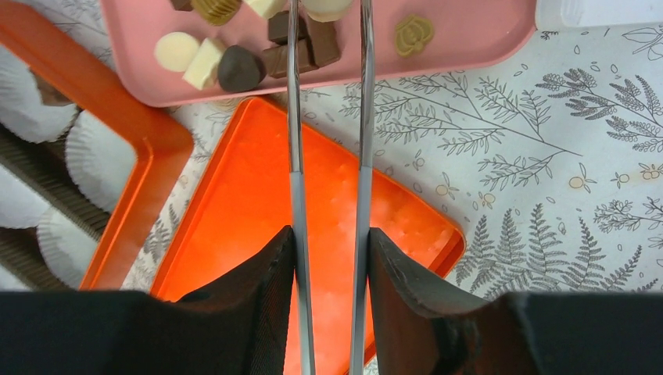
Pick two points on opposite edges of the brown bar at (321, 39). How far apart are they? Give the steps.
Real size ≈ 1.6 cm
Edge pixels: (311, 42), (335, 37)
Size in the image = sqrt((335 - 311)^2 + (42 - 37)^2) = 25 px
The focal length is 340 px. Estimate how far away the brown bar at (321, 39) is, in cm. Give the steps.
Distance from the camera = focal length * real size / size in the image = 340 * 1.6 / 25 = 21.8 cm
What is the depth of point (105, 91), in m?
0.255
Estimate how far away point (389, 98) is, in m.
0.242
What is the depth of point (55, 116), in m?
0.298
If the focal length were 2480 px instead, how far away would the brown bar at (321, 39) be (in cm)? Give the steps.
Distance from the camera = focal length * real size / size in the image = 2480 * 1.6 / 25 = 158.7 cm
